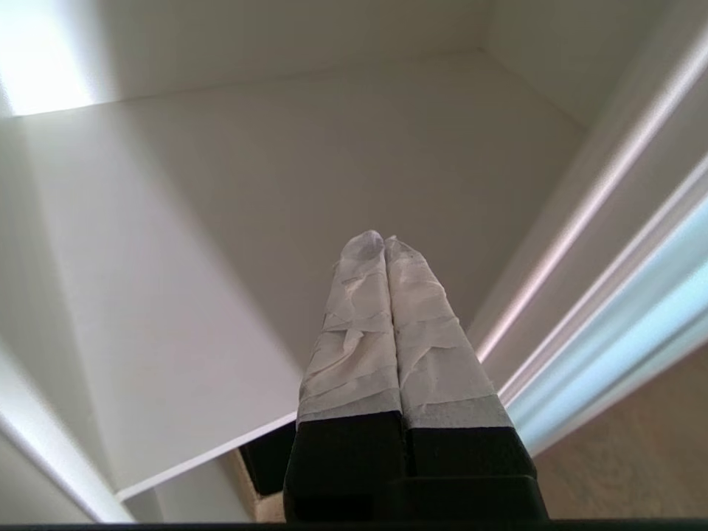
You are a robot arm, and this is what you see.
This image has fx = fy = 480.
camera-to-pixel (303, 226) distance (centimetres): 50.4
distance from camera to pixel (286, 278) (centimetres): 45.2
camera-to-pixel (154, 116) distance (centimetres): 60.6
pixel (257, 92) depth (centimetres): 68.3
